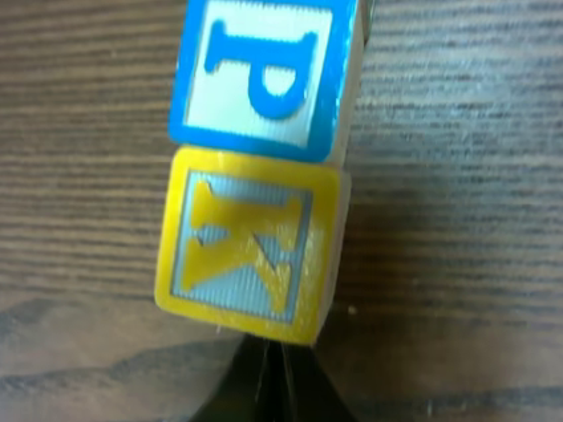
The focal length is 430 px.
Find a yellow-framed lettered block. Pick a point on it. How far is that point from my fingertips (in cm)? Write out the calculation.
Where the fingertips would meet: at (271, 344), depth ≈ 9.5 cm
Yellow-framed lettered block: at (248, 248), depth ≈ 7.4 cm
Ahead = object depth - fingertip depth = 7.4 - 9.5 = -2.1 cm
Right of the fingertips ≈ -0.4 cm
Down from the fingertips ≈ -2.4 cm
Total distance = √(ahead² + right² + down²) = √((-2.1)² + (-0.4)² + (-2.4)²) = 3.2 cm
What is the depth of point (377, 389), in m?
0.098
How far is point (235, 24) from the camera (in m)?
0.075
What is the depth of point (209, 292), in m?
0.075
